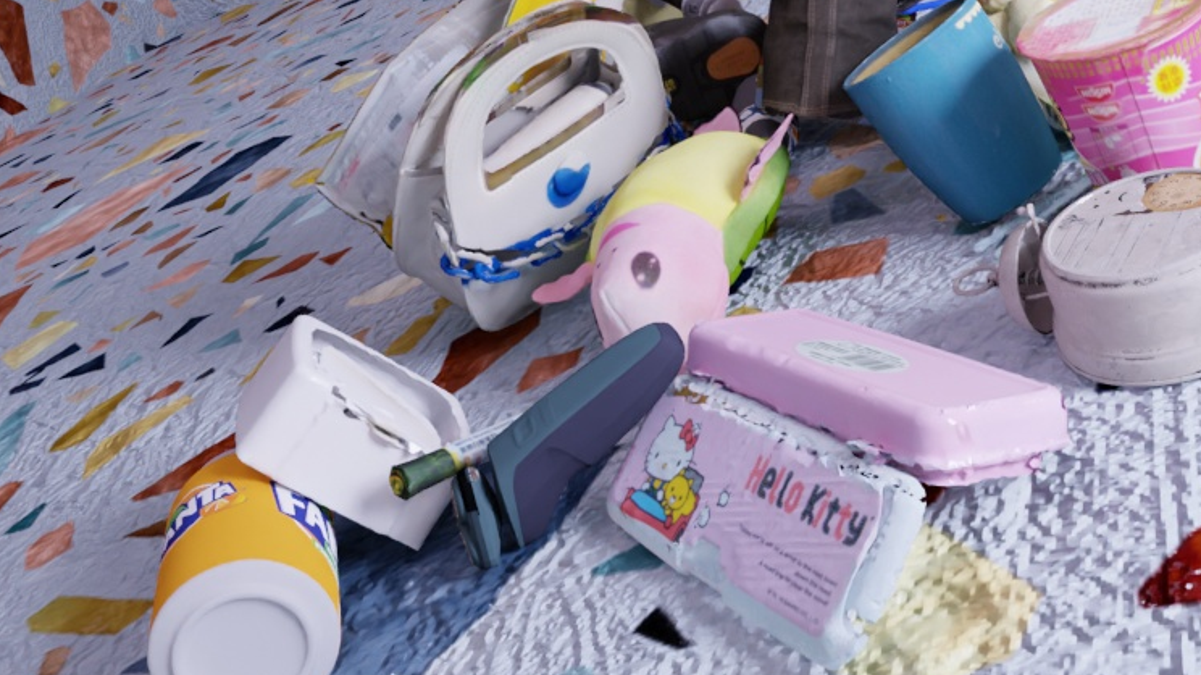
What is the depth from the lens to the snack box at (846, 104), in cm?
105.1
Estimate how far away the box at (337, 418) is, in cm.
74.4
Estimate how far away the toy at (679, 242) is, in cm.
85.1
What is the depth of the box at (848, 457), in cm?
61.7
